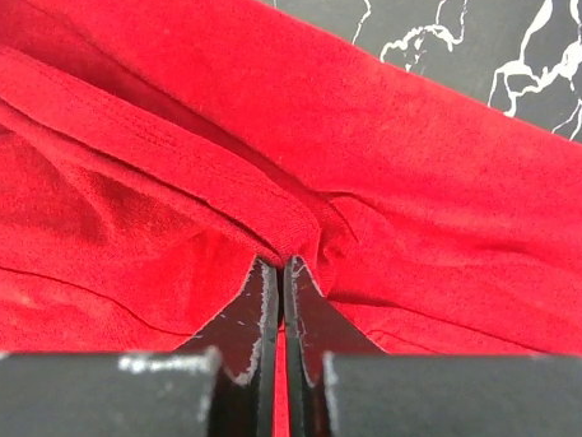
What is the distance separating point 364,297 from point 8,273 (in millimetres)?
159

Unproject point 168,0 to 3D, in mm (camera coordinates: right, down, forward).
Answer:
(-55, -98, 219)

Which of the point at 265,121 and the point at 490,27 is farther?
the point at 490,27

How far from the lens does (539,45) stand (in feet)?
0.858

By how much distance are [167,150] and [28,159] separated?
0.077 m

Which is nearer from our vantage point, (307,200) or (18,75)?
(18,75)

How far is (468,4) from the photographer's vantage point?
25.3 cm

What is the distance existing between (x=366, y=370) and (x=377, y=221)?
0.202 m

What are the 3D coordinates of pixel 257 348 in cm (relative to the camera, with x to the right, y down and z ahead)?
(-0.5, 2.1, 8.2)

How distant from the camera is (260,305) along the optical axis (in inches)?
4.11

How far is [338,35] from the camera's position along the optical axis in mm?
241

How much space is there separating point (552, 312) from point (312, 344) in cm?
22.0

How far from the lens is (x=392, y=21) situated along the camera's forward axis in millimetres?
246

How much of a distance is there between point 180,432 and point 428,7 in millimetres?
260

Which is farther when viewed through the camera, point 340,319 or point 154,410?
point 340,319

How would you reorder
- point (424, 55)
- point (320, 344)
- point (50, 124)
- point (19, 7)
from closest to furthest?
point (320, 344) → point (50, 124) → point (19, 7) → point (424, 55)

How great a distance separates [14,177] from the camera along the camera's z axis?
204mm

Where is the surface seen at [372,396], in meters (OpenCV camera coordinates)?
(0.005, 0.012, 0.033)

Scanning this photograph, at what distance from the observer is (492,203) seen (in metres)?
0.248

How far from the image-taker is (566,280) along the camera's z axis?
25.7cm

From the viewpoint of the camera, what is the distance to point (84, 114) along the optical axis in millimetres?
174

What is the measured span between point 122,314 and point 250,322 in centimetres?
14.0

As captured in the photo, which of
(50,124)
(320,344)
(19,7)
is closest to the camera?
(320,344)
